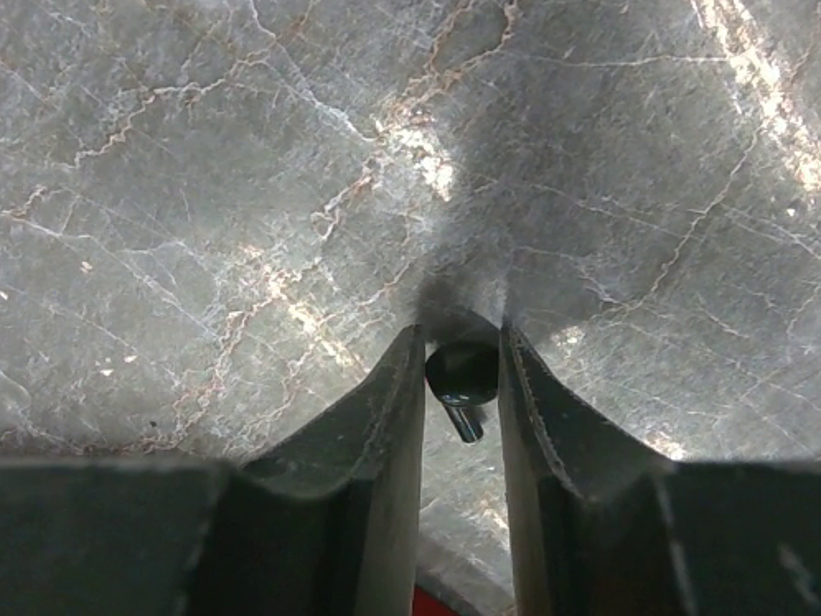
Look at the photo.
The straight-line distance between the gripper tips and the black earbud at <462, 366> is 0.6 centimetres.
